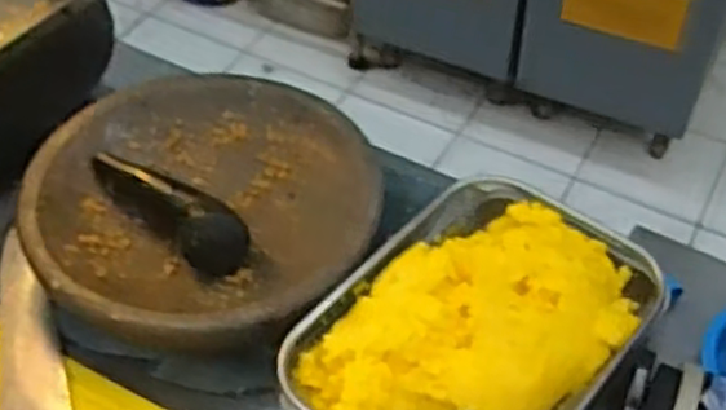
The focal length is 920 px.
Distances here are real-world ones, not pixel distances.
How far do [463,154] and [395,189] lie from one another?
1.403m

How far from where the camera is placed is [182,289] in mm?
761

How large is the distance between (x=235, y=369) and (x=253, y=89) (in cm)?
28.5

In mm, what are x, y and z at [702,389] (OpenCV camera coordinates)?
(234, 127, 607)

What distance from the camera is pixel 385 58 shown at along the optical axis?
243.6 centimetres

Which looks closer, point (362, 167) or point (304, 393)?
point (304, 393)

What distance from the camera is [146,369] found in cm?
75.4

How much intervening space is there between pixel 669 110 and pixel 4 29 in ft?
4.761

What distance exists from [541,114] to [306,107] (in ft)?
5.040

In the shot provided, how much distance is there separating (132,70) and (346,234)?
16.49 inches

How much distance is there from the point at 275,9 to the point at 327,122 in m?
1.745

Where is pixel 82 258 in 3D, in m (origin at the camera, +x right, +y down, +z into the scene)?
(-0.227, 0.044, 0.773)

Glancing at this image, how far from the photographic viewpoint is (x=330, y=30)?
8.341 feet

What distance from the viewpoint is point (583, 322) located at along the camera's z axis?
71.3 cm

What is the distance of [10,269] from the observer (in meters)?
0.827

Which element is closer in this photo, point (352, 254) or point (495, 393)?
point (495, 393)

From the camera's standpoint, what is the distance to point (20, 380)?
74.3 centimetres

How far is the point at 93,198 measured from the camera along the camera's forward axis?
32.38 inches

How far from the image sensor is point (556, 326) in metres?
0.710

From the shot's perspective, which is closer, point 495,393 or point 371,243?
point 495,393

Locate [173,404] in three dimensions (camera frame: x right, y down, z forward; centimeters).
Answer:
(-14.9, 15.9, 74.1)
